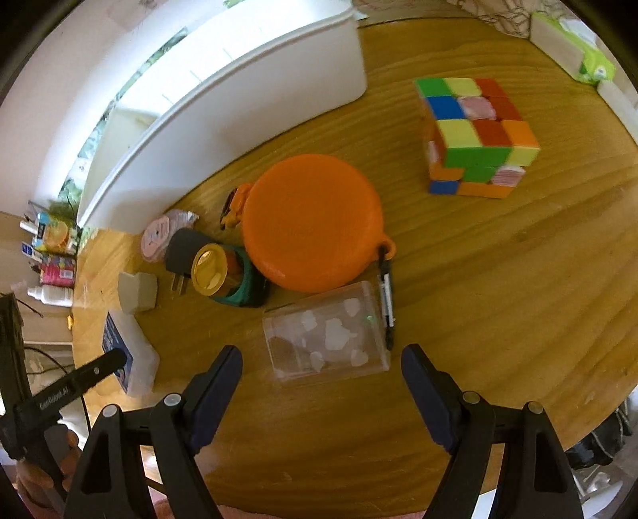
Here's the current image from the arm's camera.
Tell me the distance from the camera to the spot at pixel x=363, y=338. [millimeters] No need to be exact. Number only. 138
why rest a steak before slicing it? so it keeps more of its juices
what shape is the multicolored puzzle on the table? It's a cube.
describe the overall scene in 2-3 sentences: A wide-angle view looks down on a wooden tabletop holding a puzzle cube, a round orange item, a clear plastic box and a few other small objects. A large white bin sits at the upper left, with assorted small containers off the table's left edge. Black gripper fingers reach in from the bottom.
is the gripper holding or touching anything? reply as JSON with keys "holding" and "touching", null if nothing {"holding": null, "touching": null}
